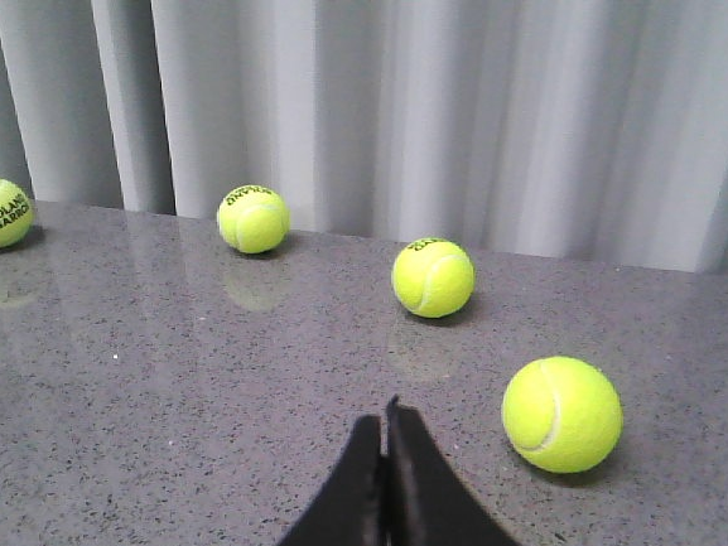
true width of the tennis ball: 7 cm.
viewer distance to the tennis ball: 34 cm.
